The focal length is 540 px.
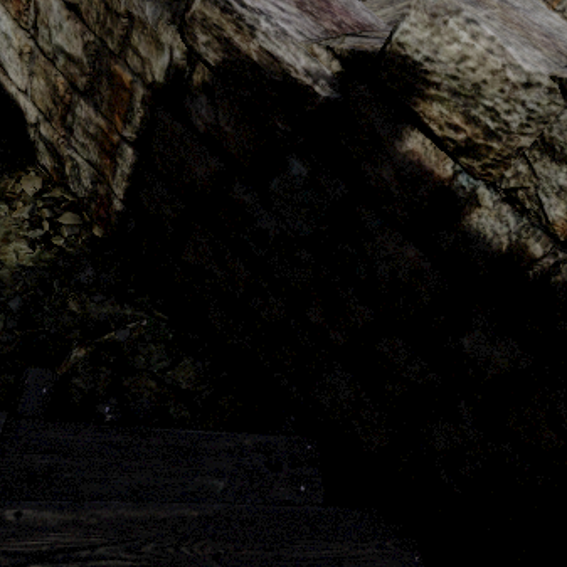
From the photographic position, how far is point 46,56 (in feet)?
11.8

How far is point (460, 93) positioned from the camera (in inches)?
73.1

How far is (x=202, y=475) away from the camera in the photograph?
3.17 m

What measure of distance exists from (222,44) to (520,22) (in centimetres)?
137

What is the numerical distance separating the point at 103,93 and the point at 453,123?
2.34 metres

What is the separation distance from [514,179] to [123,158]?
2537 mm

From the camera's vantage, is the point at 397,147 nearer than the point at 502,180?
No

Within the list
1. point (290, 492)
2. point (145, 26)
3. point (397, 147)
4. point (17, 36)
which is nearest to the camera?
point (397, 147)

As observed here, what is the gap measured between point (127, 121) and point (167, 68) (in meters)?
0.60

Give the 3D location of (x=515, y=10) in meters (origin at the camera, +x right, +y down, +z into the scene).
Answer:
(0.95, -1.12, 1.95)

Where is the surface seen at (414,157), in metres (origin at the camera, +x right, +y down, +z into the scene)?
(0.56, -0.54, 2.16)

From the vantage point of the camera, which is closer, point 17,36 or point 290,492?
point 290,492

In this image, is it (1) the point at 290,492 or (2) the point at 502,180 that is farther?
(1) the point at 290,492

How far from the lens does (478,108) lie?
184cm

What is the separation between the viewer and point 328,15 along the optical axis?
8.23ft

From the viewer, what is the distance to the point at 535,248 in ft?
6.59

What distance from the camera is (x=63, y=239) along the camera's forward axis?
3982mm

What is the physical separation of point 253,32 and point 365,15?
0.72 meters

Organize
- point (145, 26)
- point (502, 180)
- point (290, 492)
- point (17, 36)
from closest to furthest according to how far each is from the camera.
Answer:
point (502, 180) → point (145, 26) → point (290, 492) → point (17, 36)

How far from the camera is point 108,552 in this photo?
2817 mm

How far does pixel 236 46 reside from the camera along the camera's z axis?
8.02ft

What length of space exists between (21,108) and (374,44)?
2999 millimetres

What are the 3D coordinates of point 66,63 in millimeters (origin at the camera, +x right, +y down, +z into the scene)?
(-1367, -1430, 3476)
